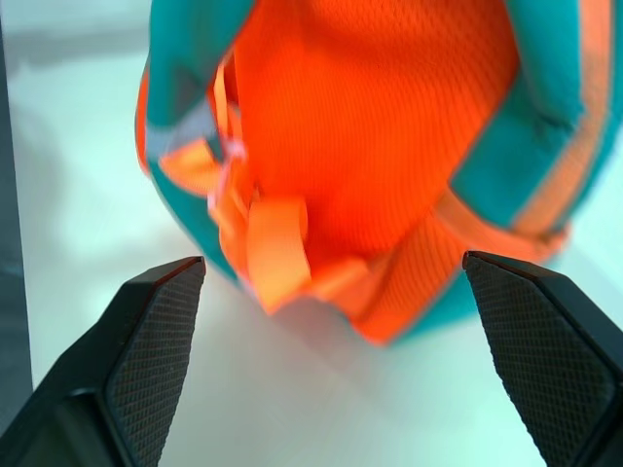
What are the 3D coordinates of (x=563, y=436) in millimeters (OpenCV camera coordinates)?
(44, 35, 65)

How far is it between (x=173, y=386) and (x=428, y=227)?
83mm

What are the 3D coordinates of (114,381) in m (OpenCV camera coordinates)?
(-0.029, 0.022, 0.057)

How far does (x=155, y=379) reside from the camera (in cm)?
7.0

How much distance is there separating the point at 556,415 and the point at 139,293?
0.079 metres

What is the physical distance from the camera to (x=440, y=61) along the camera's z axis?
0.322 ft

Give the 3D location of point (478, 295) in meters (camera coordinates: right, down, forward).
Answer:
(0.045, 0.016, 0.099)

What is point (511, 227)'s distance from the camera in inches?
4.22

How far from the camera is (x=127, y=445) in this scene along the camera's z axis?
0.198 feet

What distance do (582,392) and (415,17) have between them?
8.9cm

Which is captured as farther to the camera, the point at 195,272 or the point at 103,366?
the point at 195,272

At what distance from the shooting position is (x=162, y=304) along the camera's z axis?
0.075 metres

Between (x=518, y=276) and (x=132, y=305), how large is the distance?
0.251 feet

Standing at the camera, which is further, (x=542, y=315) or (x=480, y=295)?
(x=480, y=295)

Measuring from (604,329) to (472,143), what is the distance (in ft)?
0.188

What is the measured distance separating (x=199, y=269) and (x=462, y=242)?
7.7 cm

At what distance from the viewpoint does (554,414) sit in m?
0.068

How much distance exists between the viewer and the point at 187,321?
0.299 ft

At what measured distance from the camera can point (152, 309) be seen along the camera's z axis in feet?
0.230

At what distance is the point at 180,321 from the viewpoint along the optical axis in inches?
3.37
